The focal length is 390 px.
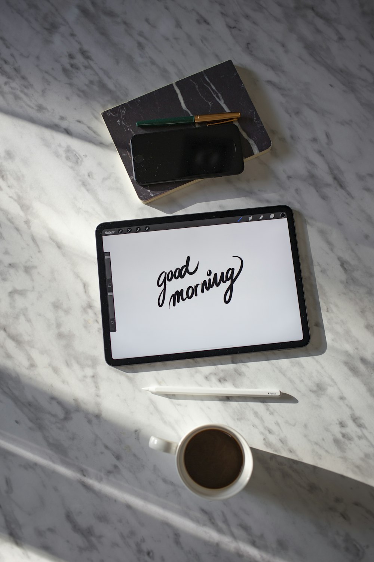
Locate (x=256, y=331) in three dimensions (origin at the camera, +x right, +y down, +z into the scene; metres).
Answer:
(0.13, 0.09, 0.70)

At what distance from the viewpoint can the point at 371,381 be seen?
70 cm

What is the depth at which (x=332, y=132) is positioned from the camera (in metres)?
0.75

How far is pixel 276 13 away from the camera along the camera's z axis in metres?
0.77

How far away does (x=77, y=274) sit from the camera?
720mm

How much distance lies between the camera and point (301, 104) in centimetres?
75

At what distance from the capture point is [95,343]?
0.71 meters

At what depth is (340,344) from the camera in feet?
2.32

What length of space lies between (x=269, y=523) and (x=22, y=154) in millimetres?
800

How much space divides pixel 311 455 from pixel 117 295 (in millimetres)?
444

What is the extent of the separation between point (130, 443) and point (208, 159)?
0.53 metres

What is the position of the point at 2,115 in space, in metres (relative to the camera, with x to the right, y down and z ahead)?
(-0.35, -0.32, 0.75)

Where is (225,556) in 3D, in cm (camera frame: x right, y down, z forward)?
(7, 47, 66)

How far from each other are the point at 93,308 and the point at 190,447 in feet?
0.96

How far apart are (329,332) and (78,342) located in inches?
18.0

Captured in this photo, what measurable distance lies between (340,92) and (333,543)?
82cm

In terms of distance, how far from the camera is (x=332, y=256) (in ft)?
2.39

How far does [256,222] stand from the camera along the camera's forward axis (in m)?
0.72
